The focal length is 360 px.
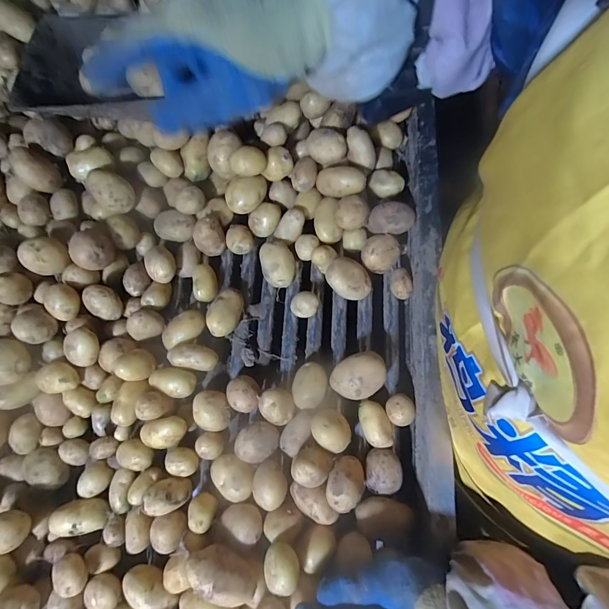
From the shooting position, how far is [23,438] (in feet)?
1.298

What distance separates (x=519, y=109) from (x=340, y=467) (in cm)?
32.9

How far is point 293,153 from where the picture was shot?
0.466 meters

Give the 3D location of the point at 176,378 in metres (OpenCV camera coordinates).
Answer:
(-0.143, 0.083, 0.399)

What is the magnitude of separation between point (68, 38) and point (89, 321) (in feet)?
1.072

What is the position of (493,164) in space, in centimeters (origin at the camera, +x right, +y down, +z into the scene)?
(9.9, -7.3, 18.8)

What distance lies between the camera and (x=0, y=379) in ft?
1.253

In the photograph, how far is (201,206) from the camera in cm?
44.8

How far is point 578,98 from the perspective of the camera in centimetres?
13.4

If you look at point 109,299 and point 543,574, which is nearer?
point 543,574

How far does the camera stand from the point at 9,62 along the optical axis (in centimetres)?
46.8

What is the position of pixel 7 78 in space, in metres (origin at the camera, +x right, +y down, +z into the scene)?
(-0.405, -0.309, 0.489)

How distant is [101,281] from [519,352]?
1.475ft

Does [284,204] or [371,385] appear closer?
[371,385]

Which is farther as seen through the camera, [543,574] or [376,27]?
[543,574]

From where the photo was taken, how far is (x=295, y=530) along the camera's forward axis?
0.360 meters

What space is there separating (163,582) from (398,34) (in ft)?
1.667

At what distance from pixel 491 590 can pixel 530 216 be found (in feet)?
0.888

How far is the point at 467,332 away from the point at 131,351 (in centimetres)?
34.2

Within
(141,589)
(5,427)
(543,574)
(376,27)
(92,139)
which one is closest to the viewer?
(376,27)

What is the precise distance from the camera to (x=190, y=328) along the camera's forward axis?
42.5 centimetres

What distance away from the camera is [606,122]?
12.4 centimetres

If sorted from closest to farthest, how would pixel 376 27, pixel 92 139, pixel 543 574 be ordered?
pixel 376 27, pixel 543 574, pixel 92 139
